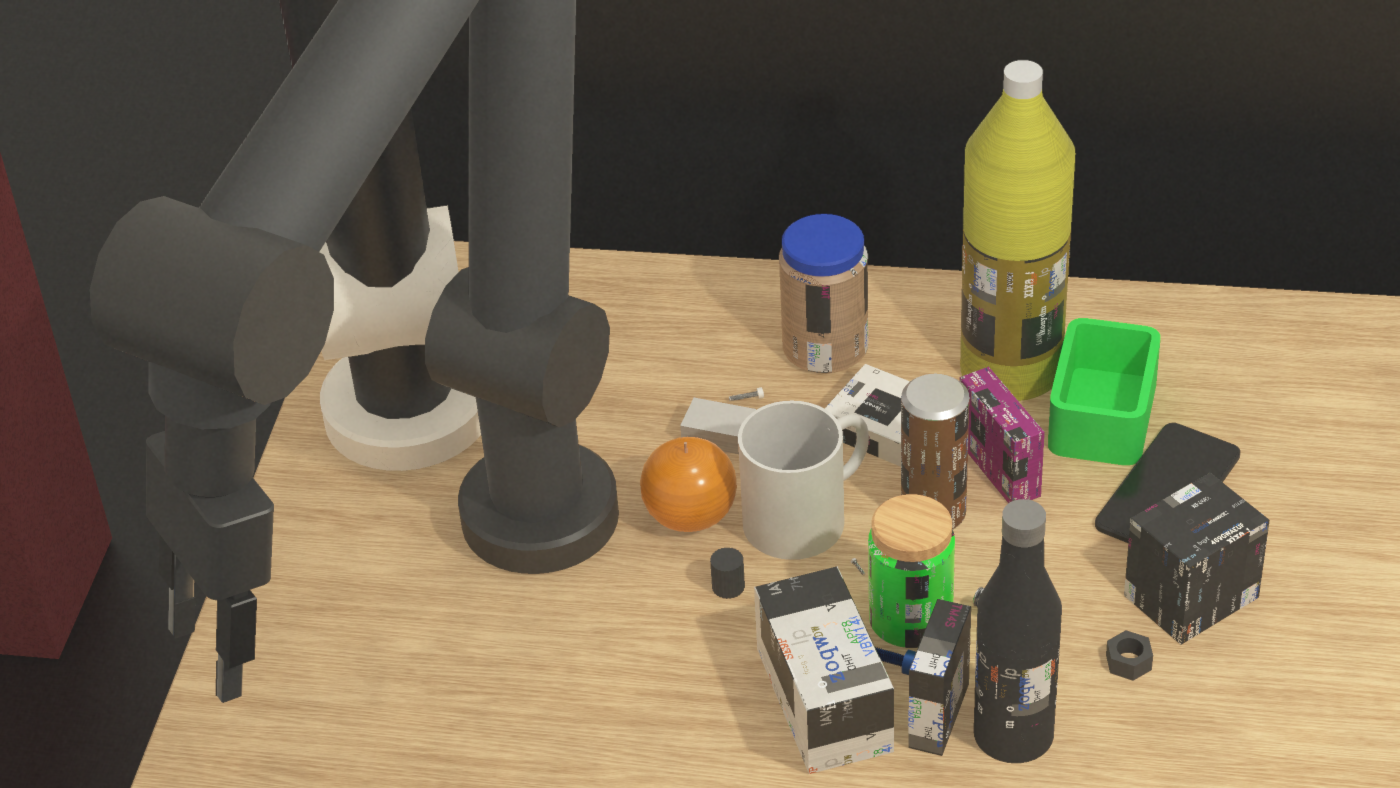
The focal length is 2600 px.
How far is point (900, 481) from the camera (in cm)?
214.5
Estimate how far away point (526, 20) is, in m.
1.818
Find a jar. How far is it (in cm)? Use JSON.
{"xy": [824, 293], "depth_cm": 217.9}
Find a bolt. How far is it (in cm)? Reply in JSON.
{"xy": [897, 658], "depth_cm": 198.5}
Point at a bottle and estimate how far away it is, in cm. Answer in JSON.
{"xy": [1018, 644], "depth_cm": 183.3}
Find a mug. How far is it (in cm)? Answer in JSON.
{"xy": [799, 497], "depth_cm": 203.9}
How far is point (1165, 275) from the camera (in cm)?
255.6
